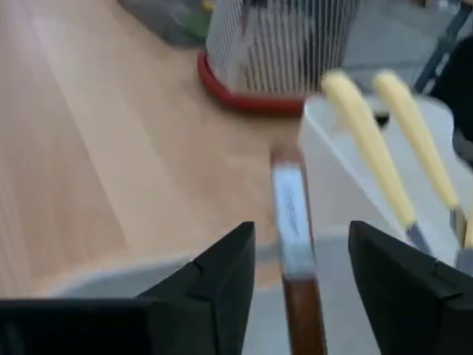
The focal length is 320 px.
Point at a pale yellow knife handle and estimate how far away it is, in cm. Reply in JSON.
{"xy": [340, 89], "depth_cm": 21.4}
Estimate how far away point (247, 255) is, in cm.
8.5
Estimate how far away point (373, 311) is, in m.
0.09
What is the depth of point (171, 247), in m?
0.21
